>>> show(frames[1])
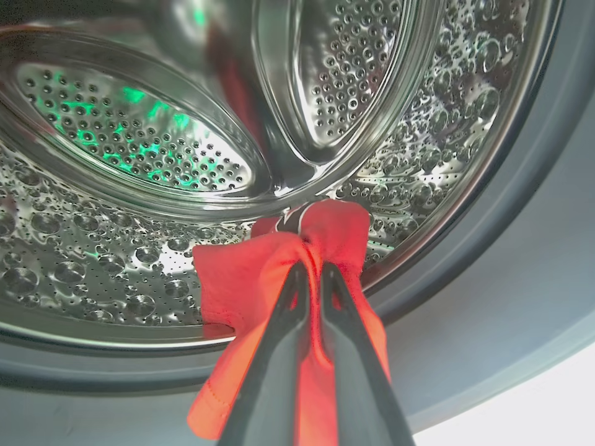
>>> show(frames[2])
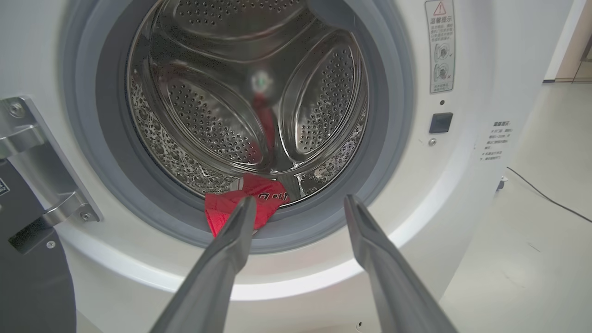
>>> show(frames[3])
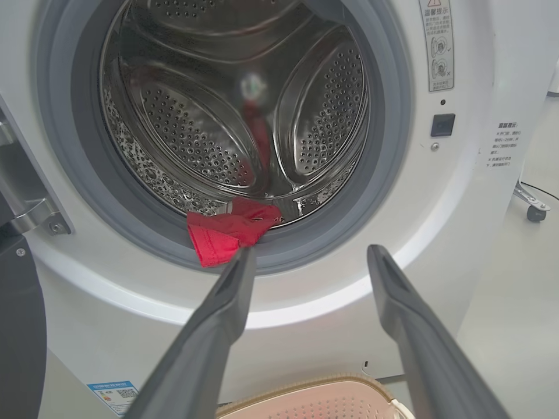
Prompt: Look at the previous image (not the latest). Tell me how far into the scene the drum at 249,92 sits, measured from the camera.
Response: Depth: 53.3 cm.

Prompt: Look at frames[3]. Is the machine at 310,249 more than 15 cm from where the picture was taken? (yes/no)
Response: yes

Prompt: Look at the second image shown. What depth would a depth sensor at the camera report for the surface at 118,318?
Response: Estimated at 37.2 cm.

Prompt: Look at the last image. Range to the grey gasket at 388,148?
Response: I'd estimate 28.4 cm.

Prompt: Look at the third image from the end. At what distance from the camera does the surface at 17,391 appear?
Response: Close to 15.2 cm.

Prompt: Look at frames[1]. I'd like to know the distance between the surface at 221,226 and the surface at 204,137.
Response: That's roughly 12.1 cm.

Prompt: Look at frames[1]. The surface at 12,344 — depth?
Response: About 16.6 cm.

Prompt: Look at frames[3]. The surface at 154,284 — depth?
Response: Close to 35.7 cm.

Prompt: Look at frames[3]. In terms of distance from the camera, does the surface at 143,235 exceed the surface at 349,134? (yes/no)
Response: no

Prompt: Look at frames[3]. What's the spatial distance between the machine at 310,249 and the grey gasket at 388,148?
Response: Straight line: 15.4 cm.

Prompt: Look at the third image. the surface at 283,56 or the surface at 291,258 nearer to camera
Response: The surface at 291,258 sits closer.

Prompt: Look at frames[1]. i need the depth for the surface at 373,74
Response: I'd estimate 37.3 cm.

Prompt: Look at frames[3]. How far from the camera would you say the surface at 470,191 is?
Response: Roughly 30.0 cm from the viewpoint.

